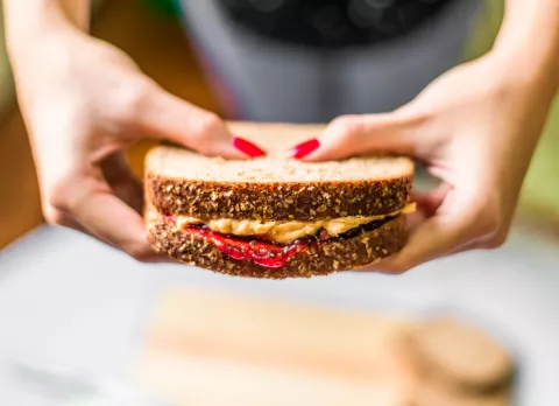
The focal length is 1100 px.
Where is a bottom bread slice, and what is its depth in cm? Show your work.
Location: (295, 265)
Endpoints: (155, 249), (397, 251)
Apparent span = √((397 − 155)² + (251 − 249)²) = 242 px
True span ≈ 10.3 cm
Depth = focal length × true span / apparent span = 1100 × 10.3 / 242 = 46.8 cm
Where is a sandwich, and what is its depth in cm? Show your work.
Location: (275, 207)
Endpoints: (147, 204), (412, 209)
Apparent span = √((412 − 147)² + (209 − 204)²) = 265 px
True span ≈ 11.2 cm
Depth = focal length × true span / apparent span = 1100 × 11.2 / 265 = 46.5 cm
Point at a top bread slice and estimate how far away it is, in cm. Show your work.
Location: (274, 181)
Endpoints: (146, 179), (411, 183)
Apparent span = √((411 − 146)² + (183 − 179)²) = 265 px
True span ≈ 11.4 cm
Depth = focal length × true span / apparent span = 1100 × 11.4 / 265 = 47.3 cm
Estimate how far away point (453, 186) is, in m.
0.49
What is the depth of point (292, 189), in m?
0.46
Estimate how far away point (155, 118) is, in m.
0.47
